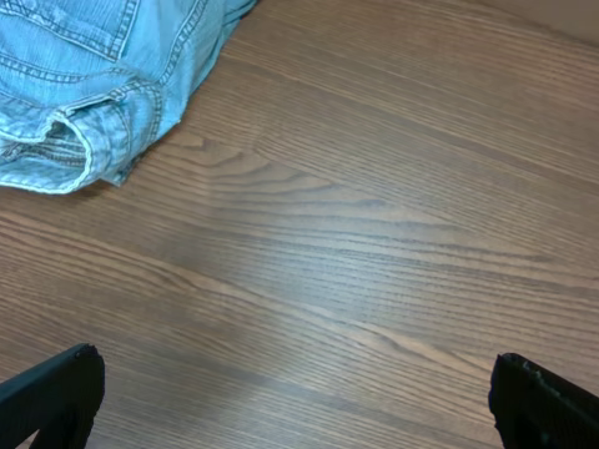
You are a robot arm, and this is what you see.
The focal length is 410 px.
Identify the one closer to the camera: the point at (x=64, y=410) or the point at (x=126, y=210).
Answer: the point at (x=64, y=410)
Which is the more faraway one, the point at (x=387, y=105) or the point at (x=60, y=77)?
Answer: the point at (x=387, y=105)
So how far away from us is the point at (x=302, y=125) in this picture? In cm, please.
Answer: 40.2 centimetres
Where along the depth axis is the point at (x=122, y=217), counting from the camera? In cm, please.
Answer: 36.8 centimetres
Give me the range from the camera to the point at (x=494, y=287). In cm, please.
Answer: 40.3 centimetres
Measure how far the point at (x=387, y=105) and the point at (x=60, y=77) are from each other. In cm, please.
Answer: 30.2 centimetres
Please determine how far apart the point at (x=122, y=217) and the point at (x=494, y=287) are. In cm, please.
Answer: 36.4 centimetres
